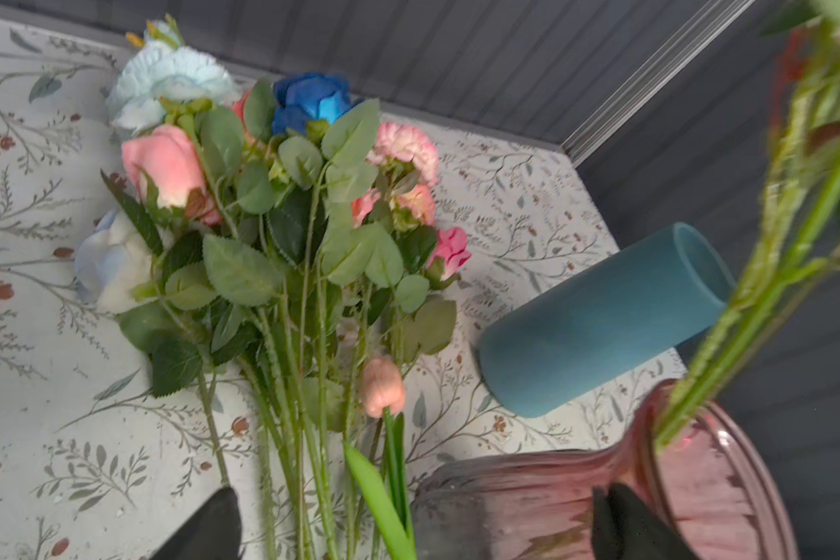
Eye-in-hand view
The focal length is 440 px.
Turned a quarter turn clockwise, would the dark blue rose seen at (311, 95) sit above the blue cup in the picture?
Yes
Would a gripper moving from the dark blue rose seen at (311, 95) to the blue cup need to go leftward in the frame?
No
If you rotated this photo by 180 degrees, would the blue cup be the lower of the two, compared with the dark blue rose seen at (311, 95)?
No
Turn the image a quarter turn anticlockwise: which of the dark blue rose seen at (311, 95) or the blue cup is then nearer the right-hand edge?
The blue cup
